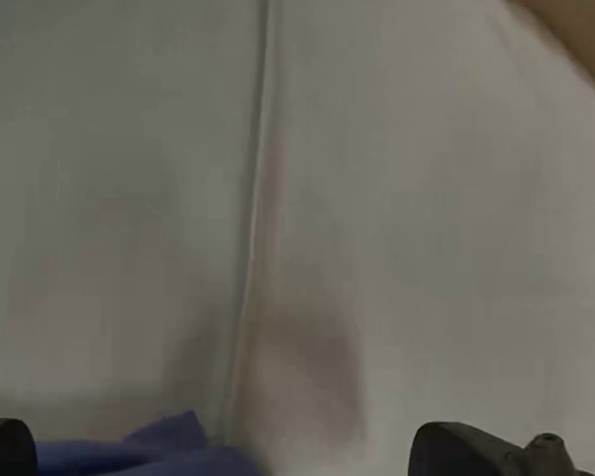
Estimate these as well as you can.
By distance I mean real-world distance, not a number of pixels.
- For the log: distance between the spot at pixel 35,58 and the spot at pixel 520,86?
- ~371 mm
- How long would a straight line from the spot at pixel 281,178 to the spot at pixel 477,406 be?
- ~132 mm
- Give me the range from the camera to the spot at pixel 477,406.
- ~130 mm
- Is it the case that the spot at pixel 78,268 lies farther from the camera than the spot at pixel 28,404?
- yes
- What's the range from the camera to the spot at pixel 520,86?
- ~235 mm
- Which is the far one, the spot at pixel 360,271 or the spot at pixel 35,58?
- the spot at pixel 35,58
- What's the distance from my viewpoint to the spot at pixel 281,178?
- ~171 mm
